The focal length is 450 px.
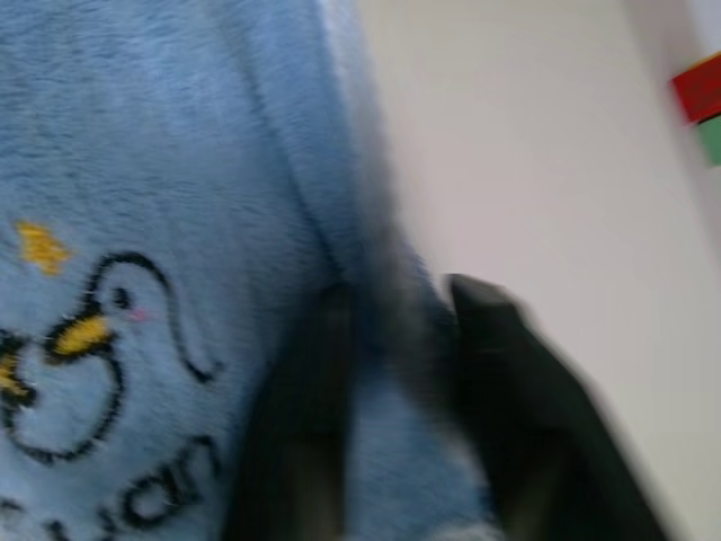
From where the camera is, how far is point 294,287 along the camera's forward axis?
90 mm

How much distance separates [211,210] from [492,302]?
55mm

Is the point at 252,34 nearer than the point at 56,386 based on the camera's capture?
No

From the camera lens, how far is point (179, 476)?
0.236 feet

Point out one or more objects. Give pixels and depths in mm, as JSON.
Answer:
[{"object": "embroidered bird", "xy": [91, 338], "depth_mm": 71}]

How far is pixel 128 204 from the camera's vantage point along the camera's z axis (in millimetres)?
76

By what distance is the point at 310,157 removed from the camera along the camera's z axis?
96 millimetres

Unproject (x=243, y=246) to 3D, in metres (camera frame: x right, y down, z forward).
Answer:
(-0.022, -0.005, 0.087)

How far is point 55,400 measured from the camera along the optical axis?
6.7 centimetres

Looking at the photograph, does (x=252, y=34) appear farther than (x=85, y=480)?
Yes

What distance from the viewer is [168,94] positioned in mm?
83

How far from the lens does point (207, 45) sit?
88 millimetres

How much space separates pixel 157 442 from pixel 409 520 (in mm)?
51

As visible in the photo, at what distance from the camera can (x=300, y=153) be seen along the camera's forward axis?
0.313 ft

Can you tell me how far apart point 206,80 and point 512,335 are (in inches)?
2.95

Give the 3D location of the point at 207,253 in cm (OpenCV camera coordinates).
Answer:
(-2.7, -0.3, 8.2)
